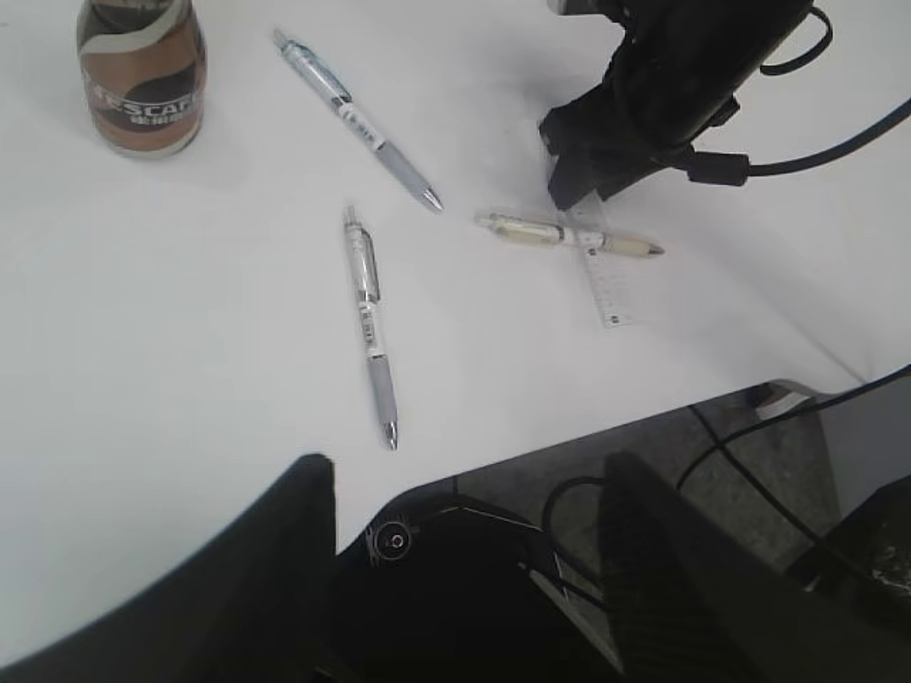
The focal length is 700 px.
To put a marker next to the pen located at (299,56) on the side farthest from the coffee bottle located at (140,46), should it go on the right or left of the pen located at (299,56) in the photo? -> right
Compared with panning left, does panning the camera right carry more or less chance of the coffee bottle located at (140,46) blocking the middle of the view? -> less
